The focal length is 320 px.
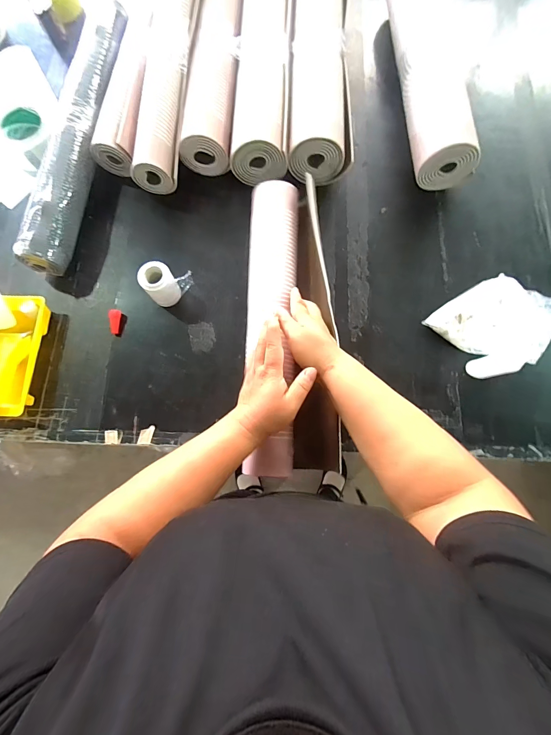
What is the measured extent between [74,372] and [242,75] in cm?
64.2

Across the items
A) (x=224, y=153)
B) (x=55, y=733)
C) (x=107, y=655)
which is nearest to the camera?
(x=55, y=733)

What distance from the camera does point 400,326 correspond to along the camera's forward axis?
1.886 ft

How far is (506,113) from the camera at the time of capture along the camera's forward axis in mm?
712

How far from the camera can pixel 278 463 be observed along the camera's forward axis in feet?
1.483

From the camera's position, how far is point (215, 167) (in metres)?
0.613

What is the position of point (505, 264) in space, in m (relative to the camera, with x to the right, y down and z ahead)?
(0.427, -0.191, 0.588)

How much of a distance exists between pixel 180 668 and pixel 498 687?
151mm

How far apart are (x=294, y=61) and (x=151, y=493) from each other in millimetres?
795

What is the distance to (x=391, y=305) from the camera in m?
0.585

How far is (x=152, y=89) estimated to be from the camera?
0.587 metres

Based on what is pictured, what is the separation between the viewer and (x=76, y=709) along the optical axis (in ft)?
0.476

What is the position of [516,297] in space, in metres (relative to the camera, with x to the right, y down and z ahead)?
(0.404, -0.118, 0.530)

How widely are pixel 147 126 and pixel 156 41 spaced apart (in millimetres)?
190

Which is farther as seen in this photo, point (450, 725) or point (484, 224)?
point (484, 224)

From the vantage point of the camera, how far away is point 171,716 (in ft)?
0.468

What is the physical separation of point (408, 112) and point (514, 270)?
371 mm

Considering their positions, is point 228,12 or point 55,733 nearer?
point 55,733

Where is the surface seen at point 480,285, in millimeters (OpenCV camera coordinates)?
(372, -150, 574)

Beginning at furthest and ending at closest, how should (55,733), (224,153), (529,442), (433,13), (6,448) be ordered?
(6,448), (433,13), (224,153), (529,442), (55,733)

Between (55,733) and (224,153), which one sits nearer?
(55,733)

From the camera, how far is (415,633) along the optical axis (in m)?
0.174

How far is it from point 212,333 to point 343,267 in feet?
0.890
